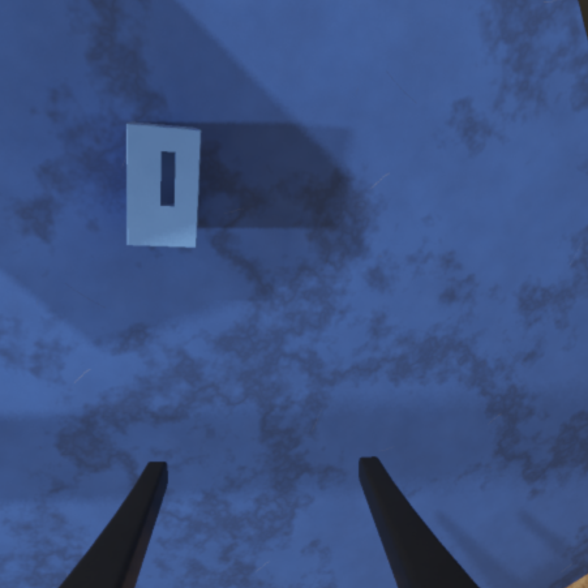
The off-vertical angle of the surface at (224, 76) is 90°.
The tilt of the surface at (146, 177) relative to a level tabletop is 0°.
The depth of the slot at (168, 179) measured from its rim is 1 cm.
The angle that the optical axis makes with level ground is 65°.
